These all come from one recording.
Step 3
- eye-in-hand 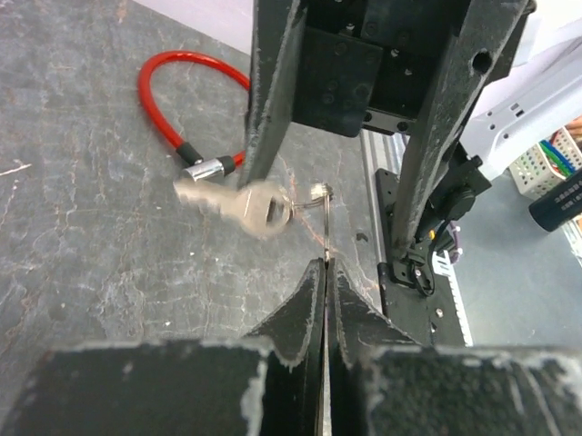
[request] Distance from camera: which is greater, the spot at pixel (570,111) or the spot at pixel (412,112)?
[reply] The spot at pixel (570,111).
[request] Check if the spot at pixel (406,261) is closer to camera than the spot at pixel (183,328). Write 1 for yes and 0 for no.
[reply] 0
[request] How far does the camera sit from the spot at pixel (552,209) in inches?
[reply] About 28.1 inches.
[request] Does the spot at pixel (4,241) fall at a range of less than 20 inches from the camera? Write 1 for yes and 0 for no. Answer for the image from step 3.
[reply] 1
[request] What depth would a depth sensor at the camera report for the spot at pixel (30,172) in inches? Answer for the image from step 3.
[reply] About 14.3 inches.
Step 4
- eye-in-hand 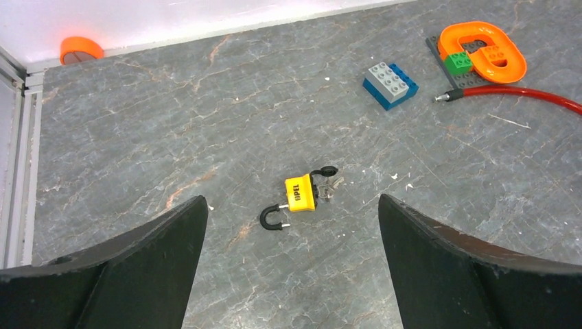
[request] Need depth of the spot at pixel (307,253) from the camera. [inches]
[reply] About 15.3 inches.
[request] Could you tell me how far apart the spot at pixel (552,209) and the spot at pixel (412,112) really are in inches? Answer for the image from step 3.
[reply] About 26.8 inches.
